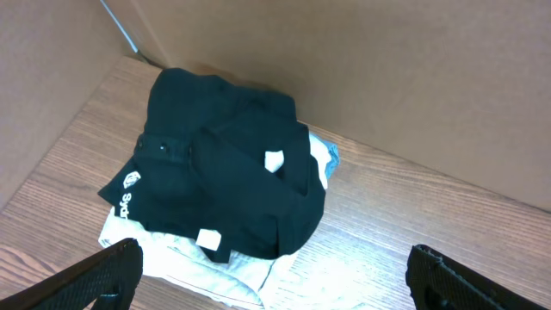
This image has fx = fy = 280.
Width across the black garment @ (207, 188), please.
About 25.6 cm.

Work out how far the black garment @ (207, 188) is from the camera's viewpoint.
The camera is 32.5 cm from the black garment @ (207, 188).

